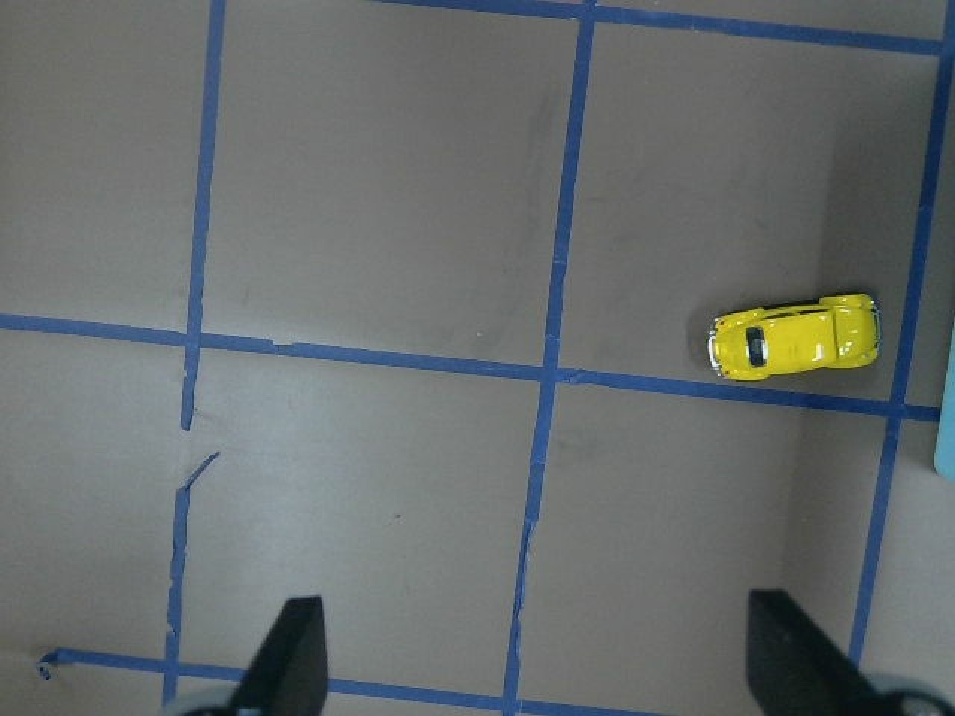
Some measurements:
> distance left right from fingers to the car?
0.163 m to the right.
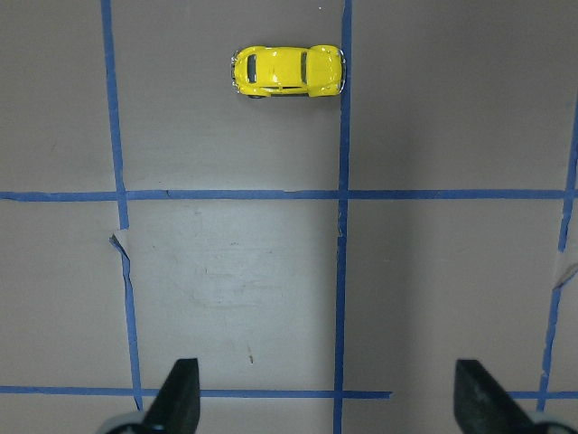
> distance left right from fingers to the car?
0.039 m to the left.
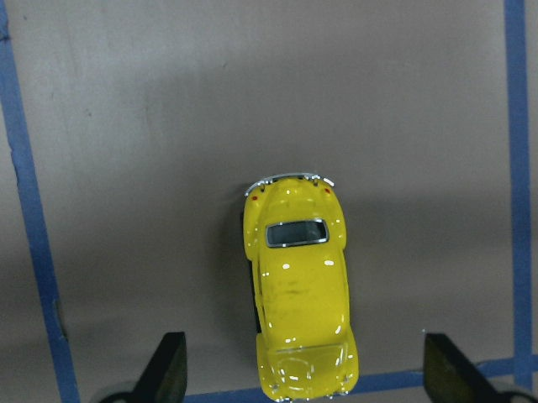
> distance left right from fingers to the car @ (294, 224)?
0.003 m to the left.
